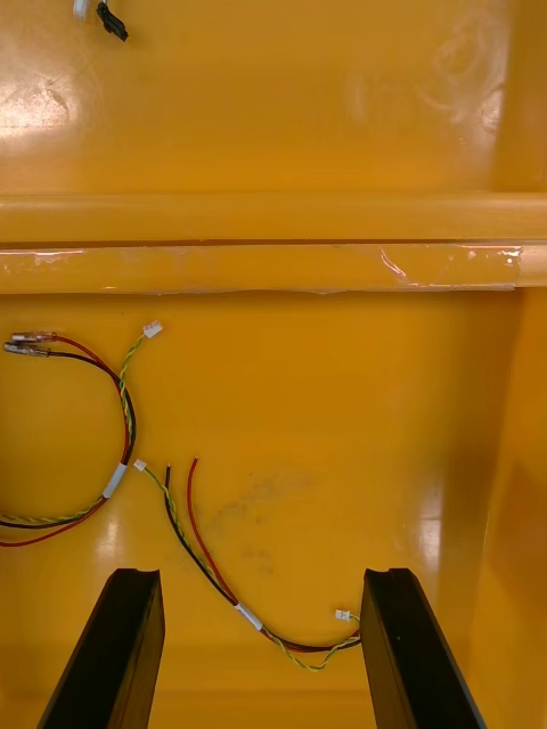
- the spot at [517, 693] range from camera (cm): 23.4
- nearer of the spot at [185, 196] and the spot at [168, 133]: spot at [185, 196]
- the spot at [52, 398] depth (from camera) (cm): 23.4
